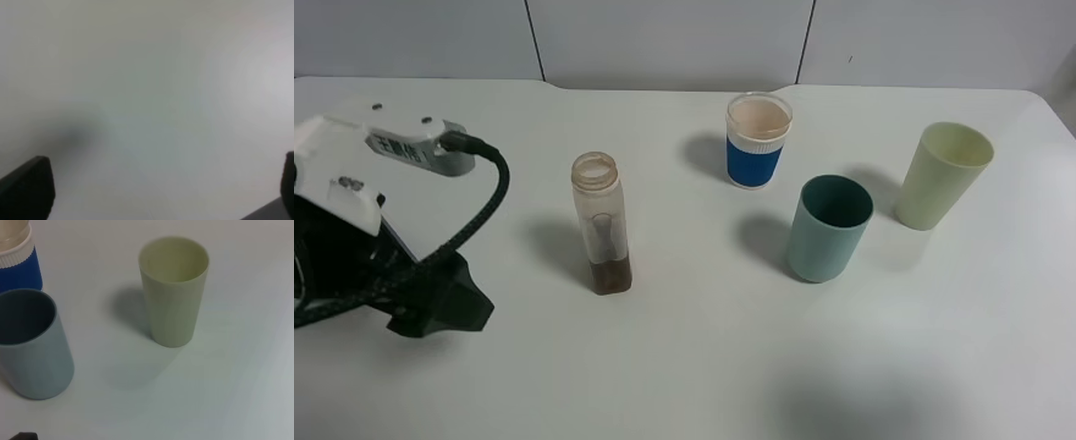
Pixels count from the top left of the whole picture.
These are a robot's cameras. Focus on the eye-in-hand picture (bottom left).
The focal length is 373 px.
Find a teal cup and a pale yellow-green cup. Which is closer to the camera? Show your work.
Teal cup: at (28, 345), depth ~ 31.9 cm
Pale yellow-green cup: at (173, 291), depth ~ 35.9 cm
Comparison: 31.9 < 35.9
Answer: teal cup
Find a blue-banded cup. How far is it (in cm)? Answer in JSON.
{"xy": [11, 260], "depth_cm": 41.7}
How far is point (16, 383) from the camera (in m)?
0.374
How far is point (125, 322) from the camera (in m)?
0.467
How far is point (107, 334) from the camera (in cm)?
45.3
